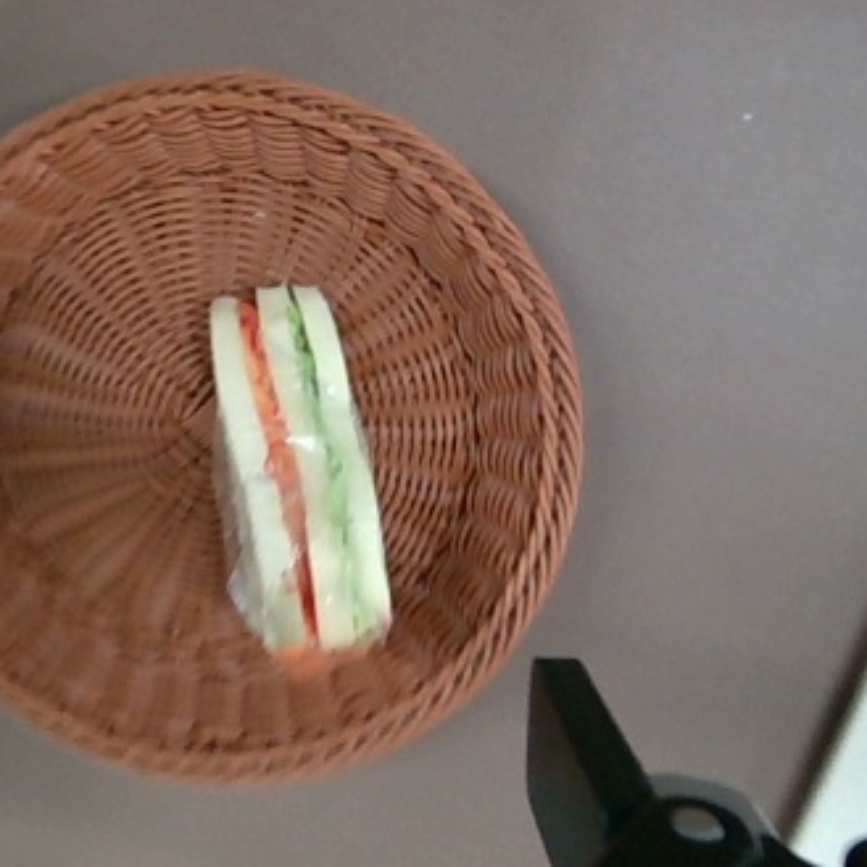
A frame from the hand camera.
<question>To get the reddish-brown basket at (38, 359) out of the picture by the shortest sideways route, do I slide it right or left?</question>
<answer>Left</answer>
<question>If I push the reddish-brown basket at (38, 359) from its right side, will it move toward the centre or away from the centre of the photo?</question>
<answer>Away from the centre</answer>
